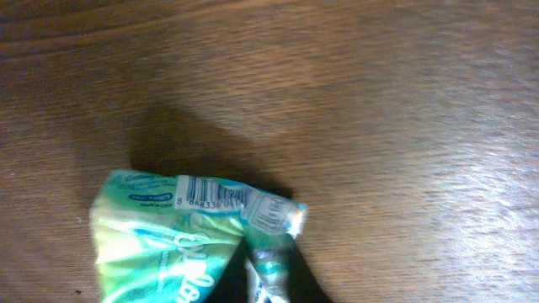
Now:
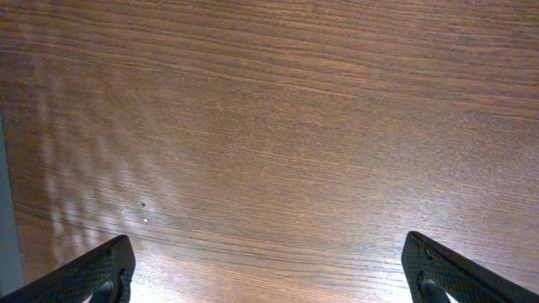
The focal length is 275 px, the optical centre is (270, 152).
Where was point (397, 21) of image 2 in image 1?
out of view
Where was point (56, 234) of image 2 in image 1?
out of view
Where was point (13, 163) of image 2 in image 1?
out of view
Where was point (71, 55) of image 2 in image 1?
out of view
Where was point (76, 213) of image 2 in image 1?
out of view
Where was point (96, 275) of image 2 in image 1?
on the gripper
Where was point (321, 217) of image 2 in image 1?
[370, 261]
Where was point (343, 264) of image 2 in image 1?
out of view
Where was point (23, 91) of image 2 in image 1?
out of view
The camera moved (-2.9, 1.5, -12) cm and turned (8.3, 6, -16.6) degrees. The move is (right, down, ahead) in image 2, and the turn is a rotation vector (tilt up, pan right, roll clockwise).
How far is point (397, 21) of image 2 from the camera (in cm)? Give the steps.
In image 1: out of view, so can't triangulate
Depth by eye: about 17.9 cm
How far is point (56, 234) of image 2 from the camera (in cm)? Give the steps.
In image 1: out of view, so can't triangulate
Depth by eye: about 28.2 cm
